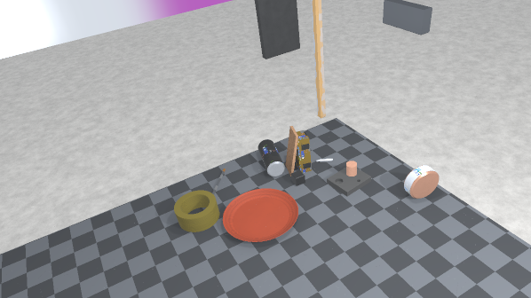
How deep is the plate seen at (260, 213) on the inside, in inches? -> 0.5
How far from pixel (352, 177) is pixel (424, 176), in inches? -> 7.7
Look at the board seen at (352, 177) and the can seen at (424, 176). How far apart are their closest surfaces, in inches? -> 3.9
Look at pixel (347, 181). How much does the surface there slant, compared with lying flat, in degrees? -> 2
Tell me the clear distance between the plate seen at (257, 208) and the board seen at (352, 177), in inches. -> 4.6
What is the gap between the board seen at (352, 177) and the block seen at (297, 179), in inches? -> 2.4
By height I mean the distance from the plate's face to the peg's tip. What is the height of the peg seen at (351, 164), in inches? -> 1.3
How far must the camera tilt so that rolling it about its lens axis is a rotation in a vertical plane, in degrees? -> 34
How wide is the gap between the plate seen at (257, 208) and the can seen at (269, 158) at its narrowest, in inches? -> 2.4
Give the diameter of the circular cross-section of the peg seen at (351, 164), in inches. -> 1.2
